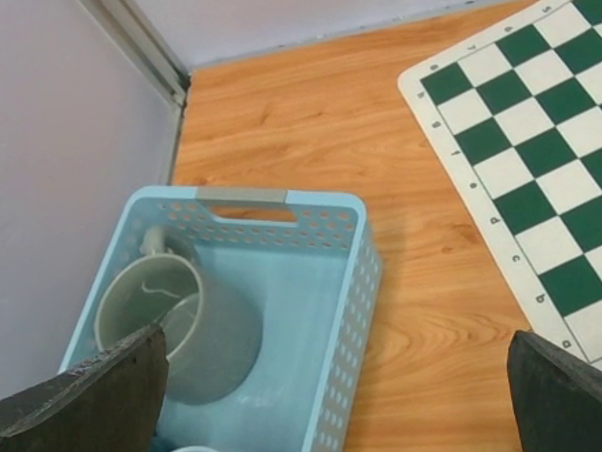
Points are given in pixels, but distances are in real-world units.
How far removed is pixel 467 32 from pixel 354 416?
36.7 cm

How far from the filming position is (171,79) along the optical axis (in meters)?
0.695

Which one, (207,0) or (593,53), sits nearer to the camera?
(593,53)

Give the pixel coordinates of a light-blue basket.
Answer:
(340, 294)

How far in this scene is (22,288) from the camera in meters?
0.485

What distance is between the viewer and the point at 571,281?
411 millimetres

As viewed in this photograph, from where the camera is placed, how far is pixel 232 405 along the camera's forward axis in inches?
18.27

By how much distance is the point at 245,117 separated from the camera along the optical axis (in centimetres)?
61.9

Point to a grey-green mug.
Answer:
(174, 328)

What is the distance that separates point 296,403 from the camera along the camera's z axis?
0.446 metres

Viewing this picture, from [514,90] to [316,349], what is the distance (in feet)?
0.909

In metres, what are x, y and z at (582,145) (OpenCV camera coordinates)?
(0.221, -0.064, 0.459)

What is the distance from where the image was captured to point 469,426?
15.44 inches

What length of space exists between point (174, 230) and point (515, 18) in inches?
14.19

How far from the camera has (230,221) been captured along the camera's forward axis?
488mm

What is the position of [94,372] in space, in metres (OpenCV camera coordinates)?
(-0.037, 0.027, 0.108)

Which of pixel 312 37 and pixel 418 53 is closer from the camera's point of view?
pixel 418 53

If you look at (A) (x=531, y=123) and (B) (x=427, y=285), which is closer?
(B) (x=427, y=285)

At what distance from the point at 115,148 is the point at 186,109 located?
9.2 cm
